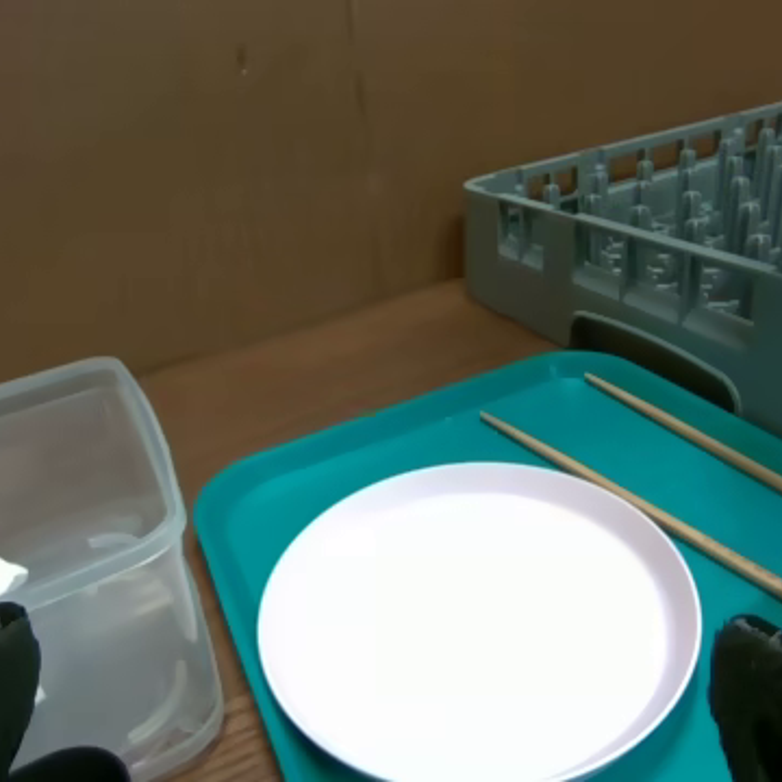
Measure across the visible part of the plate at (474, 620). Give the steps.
Physical size ≈ 18.3 cm
Opposite edges: (257, 621), (700, 621)
Apparent size = 700 - 257 = 443 px
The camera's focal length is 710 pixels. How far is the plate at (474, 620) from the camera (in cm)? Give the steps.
Distance = focal length × physical size / apparent size = 710 × 18.3 / 443 = 29.3 cm
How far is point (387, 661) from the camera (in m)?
0.301
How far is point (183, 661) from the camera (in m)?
0.261
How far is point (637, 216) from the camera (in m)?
0.672
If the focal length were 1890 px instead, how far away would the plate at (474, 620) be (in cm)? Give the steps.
Distance = focal length × physical size / apparent size = 1890 × 18.3 / 443 = 78.1 cm
